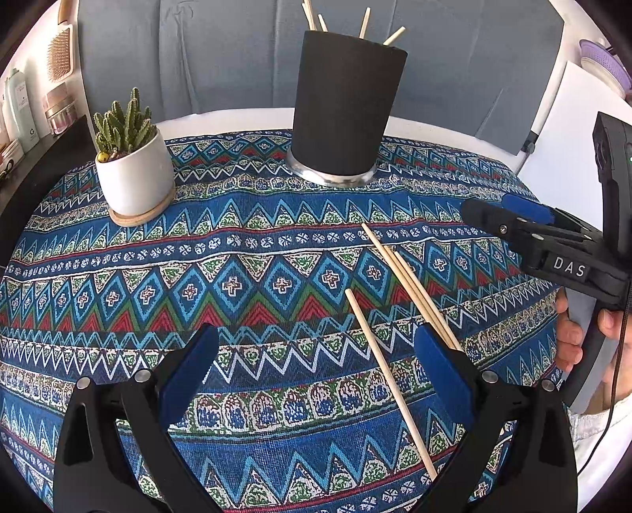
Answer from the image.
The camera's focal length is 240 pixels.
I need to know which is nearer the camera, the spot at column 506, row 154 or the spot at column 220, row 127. Looks like the spot at column 220, row 127.
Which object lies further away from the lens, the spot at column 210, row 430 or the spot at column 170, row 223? The spot at column 170, row 223 lies farther out.
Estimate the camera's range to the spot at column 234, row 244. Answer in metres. Close to 0.188 meters.
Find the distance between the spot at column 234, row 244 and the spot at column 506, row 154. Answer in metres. Estimated: 0.841 meters.
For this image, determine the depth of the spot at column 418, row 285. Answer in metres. 0.191 meters from the camera.
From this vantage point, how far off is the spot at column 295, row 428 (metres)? That's 0.118 meters.
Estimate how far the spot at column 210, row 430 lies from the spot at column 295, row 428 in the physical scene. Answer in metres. Estimated: 0.052 meters.
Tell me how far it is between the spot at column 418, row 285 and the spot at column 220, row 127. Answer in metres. Around 0.420 meters, point to point.
